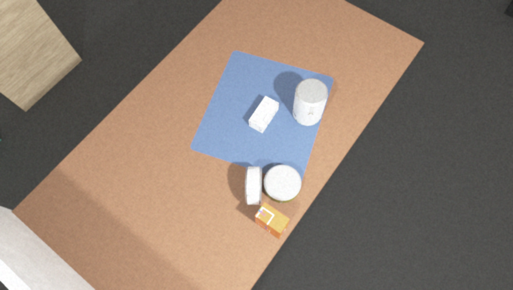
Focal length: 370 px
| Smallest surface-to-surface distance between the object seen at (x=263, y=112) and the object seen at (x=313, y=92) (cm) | 3.7 |
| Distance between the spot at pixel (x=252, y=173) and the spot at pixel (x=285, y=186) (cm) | 8.8 |
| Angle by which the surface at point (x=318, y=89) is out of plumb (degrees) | 90 |
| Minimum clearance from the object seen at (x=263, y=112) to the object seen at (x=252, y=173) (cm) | 10.5 |
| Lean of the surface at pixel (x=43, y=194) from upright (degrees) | 90 |
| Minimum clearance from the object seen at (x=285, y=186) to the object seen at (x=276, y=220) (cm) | 2.9 |
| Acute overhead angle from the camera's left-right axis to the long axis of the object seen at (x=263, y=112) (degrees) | 59 |
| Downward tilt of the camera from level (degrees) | 68 |
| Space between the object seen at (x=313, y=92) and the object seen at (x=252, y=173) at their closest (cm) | 16.3 |
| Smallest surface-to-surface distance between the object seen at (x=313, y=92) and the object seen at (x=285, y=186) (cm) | 12.4 |
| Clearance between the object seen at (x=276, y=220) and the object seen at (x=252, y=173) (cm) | 1.2 |
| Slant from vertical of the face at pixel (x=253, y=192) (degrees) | 53 |
